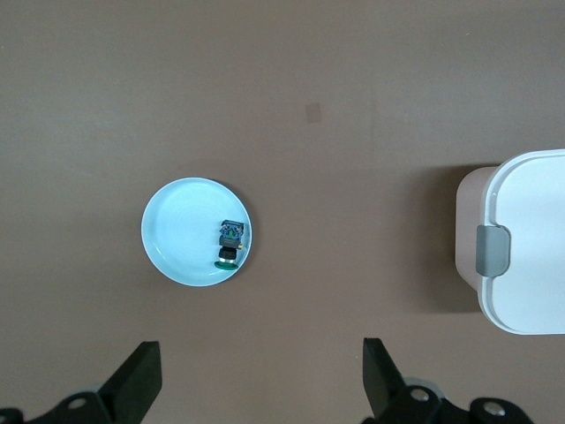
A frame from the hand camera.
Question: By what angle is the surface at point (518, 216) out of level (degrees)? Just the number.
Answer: 2

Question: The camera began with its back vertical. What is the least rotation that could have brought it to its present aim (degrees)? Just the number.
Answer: 81

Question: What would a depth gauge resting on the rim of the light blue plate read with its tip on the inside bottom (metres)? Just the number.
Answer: 0.015

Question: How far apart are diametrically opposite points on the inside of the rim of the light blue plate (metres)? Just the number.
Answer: 0.172

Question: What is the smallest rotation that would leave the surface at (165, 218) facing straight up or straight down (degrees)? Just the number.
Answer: 3

